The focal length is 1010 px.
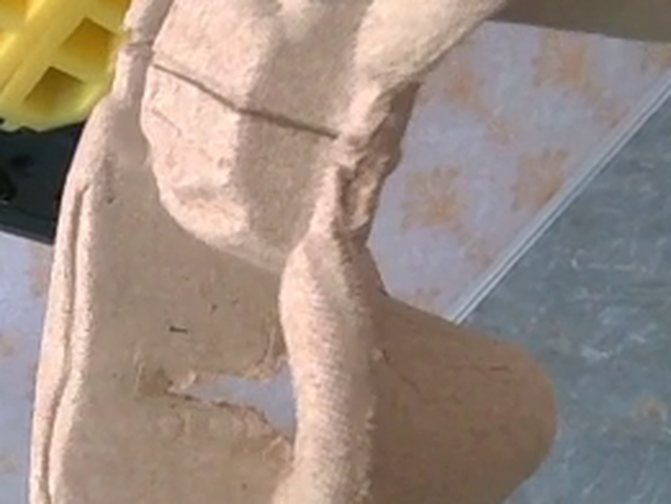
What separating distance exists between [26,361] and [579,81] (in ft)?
1.517

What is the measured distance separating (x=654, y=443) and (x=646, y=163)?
0.219 m

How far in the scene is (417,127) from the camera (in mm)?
760

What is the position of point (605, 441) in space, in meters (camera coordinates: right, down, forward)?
(0.146, 0.105, 0.581)

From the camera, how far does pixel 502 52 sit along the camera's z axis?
0.770 m

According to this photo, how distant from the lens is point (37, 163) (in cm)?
19.5

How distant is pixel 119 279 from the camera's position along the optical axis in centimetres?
10.2

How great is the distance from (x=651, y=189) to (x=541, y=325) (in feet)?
0.367

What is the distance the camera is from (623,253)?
0.667 metres

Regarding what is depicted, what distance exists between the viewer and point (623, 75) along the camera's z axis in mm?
819

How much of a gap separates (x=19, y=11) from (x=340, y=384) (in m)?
0.096

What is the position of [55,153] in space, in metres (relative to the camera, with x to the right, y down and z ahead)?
(-0.055, -0.020, 0.193)

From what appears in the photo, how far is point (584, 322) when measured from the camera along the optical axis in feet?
2.124

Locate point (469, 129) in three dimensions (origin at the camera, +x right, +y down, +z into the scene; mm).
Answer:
(95, -90, 779)

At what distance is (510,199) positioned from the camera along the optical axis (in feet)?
2.665

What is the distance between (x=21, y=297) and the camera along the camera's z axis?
0.670m
